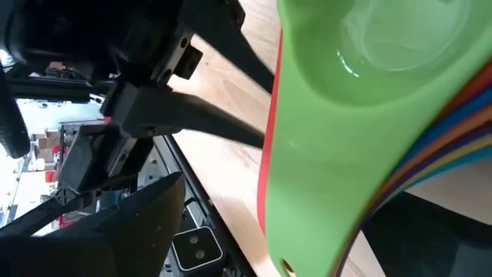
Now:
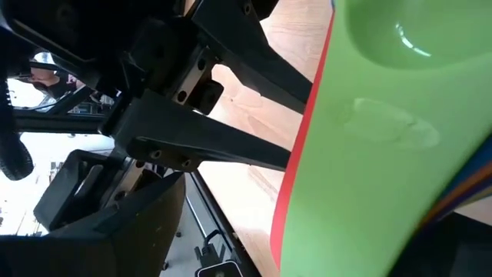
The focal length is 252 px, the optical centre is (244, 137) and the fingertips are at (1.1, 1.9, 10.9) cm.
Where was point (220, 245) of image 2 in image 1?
[195, 212]
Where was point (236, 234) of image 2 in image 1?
[211, 200]
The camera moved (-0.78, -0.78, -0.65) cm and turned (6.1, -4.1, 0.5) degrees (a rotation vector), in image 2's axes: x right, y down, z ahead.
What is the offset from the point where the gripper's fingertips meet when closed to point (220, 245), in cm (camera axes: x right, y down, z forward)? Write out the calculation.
In image 1: (195, 212)
Lens distortion: small
With the camera's turn undone = (195, 212) rotated by (-6.1, 4.1, -0.5) degrees = (213, 242)
Disparity in x = 213 − 220 = -7 px, too small to triangulate
Estimated depth ≈ 30.6 cm
Right of the camera ≈ -2.9 cm
Down from the camera ≈ 13.3 cm
Offset = (right, down, depth) − fingertips = (-2.9, 13.3, 30.6) − (1.1, 1.9, 10.9) = (-4.0, 11.4, 19.7) cm
Would the fingertips close on that exact spot? no
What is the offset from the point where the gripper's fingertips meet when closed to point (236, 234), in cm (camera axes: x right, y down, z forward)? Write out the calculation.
In image 1: (211, 200)
Lens distortion: small
With the camera's turn undone = (211, 200) rotated by (-6.1, 4.1, -0.5) degrees = (229, 229)
Disparity in x = 229 − 236 = -7 px, too small to triangulate
Estimated depth ≈ 29.9 cm
Right of the camera = (x − centre x) × depth ÷ focal length = (236 − 244) × 29.9 ÷ 252 = -0.9 cm
Down from the camera = (y − centre y) × depth ÷ focal length = (234 − 137) × 29.9 ÷ 252 = 11.5 cm
Offset = (right, down, depth) − fingertips = (-0.9, 11.5, 29.9) − (1.1, 1.9, 10.9) = (-2.0, 9.6, 19.0) cm
Would the fingertips close on that exact spot? no
